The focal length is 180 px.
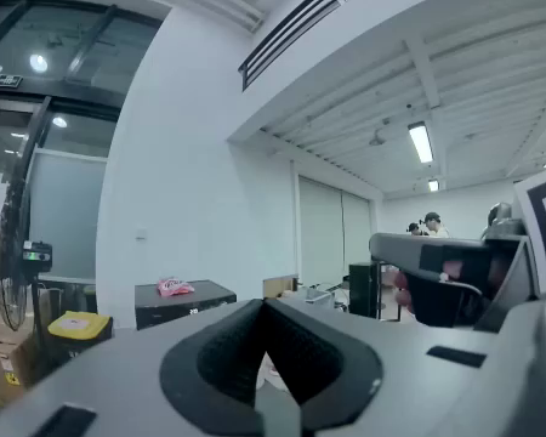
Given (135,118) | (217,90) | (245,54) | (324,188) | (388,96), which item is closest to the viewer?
(135,118)

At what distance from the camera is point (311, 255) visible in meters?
2.997

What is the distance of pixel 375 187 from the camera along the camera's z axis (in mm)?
4577

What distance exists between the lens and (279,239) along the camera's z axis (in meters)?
2.359

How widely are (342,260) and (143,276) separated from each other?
346.7 centimetres

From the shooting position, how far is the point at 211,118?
72.60 inches

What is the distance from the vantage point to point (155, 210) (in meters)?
1.435

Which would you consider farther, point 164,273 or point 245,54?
point 245,54

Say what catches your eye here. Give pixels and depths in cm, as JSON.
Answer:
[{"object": "machine", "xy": [181, 300], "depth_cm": 91.4}]

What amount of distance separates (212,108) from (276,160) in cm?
107.0

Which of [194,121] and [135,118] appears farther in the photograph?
[194,121]

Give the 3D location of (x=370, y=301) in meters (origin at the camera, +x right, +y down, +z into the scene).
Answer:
(1.525, 1.303, 2.601)

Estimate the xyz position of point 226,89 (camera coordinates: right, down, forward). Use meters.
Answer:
(-0.585, -1.679, 1.997)

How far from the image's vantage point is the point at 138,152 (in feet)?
4.411

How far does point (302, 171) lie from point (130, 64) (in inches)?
115.76

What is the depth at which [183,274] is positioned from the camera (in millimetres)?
1555

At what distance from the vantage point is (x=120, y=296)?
1177 mm

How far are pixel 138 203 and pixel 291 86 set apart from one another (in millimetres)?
1608
